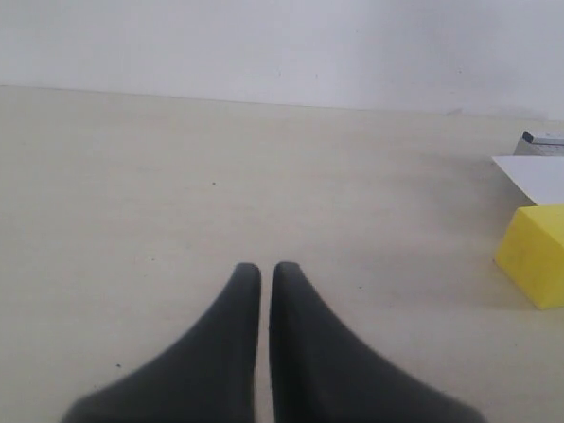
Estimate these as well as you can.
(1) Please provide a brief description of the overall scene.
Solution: The view shows a largely empty, pale beige surface marked by a few small dark specks, with a plain whitish area behind it. Two dark gripper fingers extend upward from the bottom edge. At the right edge, a yellow block is partly visible, with a flat white item and a grey object behind it.
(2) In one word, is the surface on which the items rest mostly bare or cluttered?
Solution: Bare
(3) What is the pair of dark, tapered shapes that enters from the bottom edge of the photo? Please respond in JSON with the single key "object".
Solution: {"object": "gripper fingers"}
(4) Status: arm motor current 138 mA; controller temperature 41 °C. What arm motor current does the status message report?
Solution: The reported arm motor current is 138 mA.
(5) distance point [515, 409] and the cube seen at [541, 254]
A rough figure will do.
Solution: 5 in.
